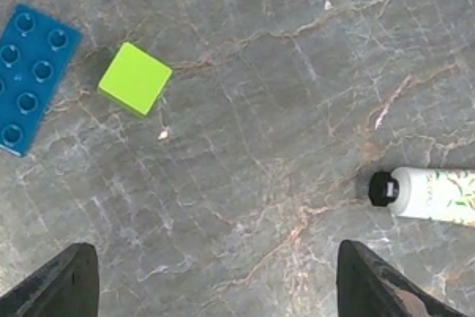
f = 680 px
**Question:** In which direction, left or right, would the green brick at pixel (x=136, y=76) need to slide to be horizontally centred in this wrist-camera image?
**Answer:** Right

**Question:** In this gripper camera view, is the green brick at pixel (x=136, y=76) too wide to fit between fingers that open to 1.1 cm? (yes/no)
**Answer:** Yes

